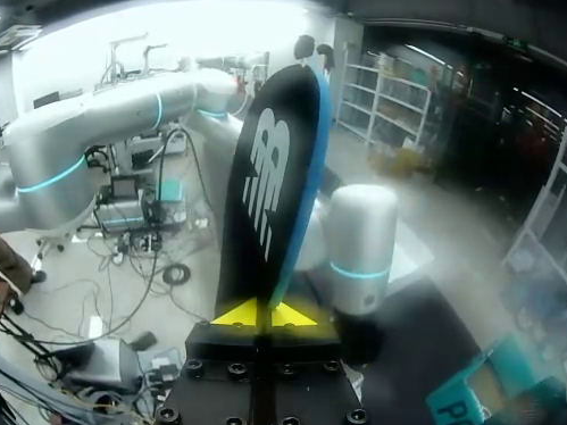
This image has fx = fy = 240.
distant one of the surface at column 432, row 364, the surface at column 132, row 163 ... The surface at column 132, row 163
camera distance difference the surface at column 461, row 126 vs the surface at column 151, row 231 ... 4.3 feet
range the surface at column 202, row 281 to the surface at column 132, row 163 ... 4.5 feet
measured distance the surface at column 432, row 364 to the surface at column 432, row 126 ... 11.5 feet
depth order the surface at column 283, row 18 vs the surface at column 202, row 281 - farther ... The surface at column 283, row 18
